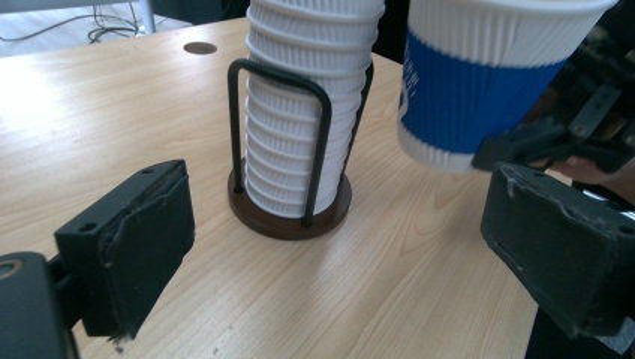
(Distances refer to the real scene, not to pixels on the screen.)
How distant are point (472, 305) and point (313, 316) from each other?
0.117 meters

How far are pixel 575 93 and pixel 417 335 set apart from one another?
17.3 centimetres

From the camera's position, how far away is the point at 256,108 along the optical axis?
20.6 centimetres

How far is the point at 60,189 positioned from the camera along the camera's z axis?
255 millimetres

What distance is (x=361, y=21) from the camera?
167 millimetres

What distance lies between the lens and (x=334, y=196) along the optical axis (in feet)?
0.898

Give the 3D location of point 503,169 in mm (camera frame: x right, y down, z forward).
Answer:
(48, -3, 83)

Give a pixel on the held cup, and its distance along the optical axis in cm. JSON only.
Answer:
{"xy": [478, 83], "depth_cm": 14.0}

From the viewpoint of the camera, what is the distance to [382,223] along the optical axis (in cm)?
28.1

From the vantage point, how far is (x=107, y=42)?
0.456 metres

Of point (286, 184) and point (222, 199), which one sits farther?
point (222, 199)

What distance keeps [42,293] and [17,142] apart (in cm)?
32.5

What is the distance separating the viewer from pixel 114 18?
6.350ft

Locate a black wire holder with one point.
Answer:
[289,219]

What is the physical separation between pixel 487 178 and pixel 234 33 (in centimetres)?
46.0

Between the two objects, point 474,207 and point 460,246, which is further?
point 474,207

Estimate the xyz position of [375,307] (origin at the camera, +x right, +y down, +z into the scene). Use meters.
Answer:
(0.039, 0.087, 0.222)

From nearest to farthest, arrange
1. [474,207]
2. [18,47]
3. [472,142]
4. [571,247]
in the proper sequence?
1. [571,247]
2. [472,142]
3. [474,207]
4. [18,47]

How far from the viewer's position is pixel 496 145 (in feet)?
0.520
